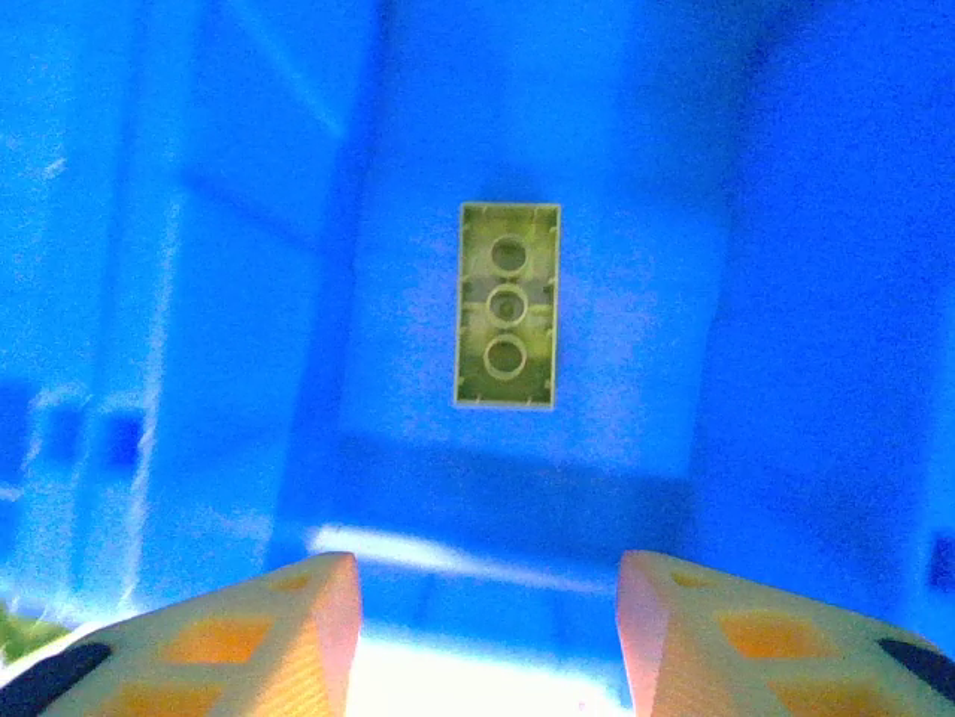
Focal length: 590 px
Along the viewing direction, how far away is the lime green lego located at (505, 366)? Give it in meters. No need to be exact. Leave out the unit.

0.19

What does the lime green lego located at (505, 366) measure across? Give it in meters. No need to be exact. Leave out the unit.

0.03

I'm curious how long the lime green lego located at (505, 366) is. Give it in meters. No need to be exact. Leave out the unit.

0.07

